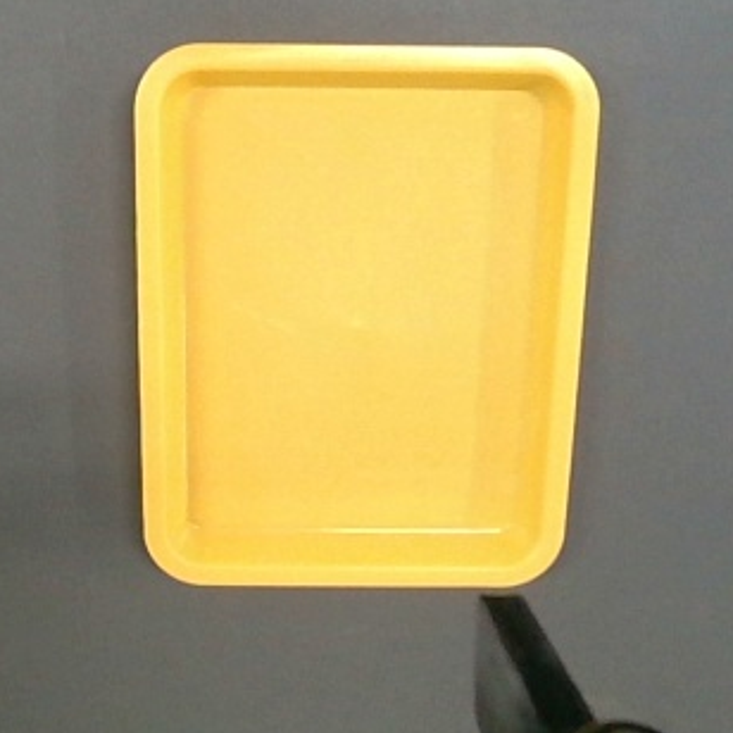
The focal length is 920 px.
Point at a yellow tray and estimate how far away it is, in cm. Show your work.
Position in the image: (367, 215)
Opposite edges: (362, 583), (367, 47)
Apparent size = √((367 - 362)² + (583 - 47)²) = 536 px
Real size ≈ 33.1 cm
Depth = focal length · real size / apparent size = 920 · 33.1 / 536 = 56.8 cm
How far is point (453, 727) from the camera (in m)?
0.640
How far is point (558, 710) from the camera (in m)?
0.114
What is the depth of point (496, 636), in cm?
13.4
